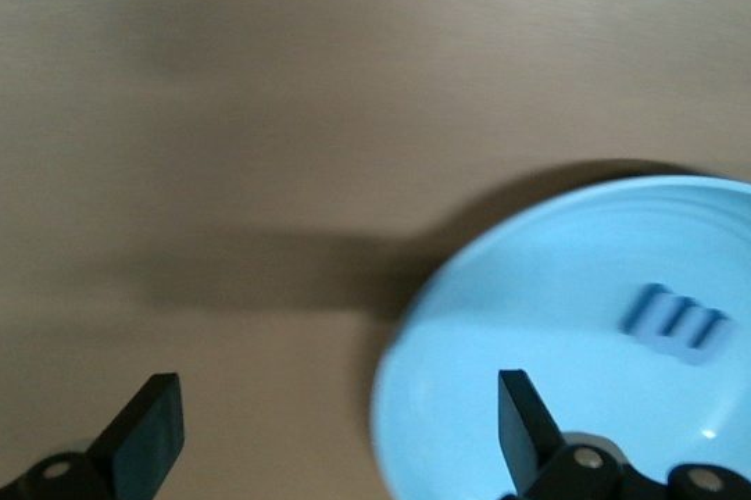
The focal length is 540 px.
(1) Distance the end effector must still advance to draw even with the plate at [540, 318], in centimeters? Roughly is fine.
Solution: About 5 centimeters.
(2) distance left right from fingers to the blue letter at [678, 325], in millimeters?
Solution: 128 millimeters right.
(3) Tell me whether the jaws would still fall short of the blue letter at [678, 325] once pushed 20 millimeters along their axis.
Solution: Yes.
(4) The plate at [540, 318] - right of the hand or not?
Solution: Yes.
